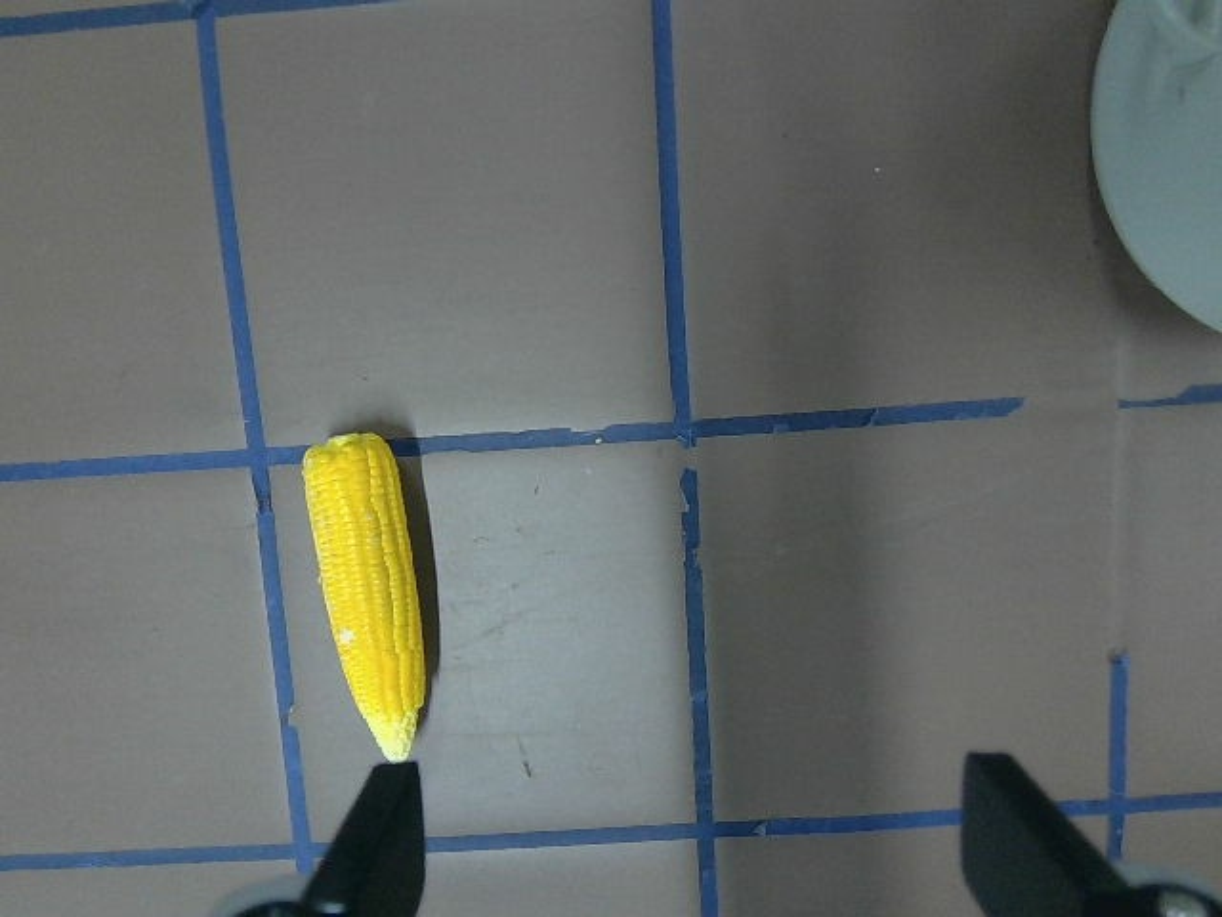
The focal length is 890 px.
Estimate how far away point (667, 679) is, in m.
0.519
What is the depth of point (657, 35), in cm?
46.6
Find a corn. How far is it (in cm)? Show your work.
Pixel: (354, 495)
Edges: (327, 606), (415, 590)
Size in the image = √((415 − 327)² + (606 − 590)²) = 89 px
True size ≈ 4.7 cm
Distance = focal length × true size ÷ size in the image = 890 × 4.7 ÷ 89 = 47.0 cm
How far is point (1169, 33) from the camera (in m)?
0.359
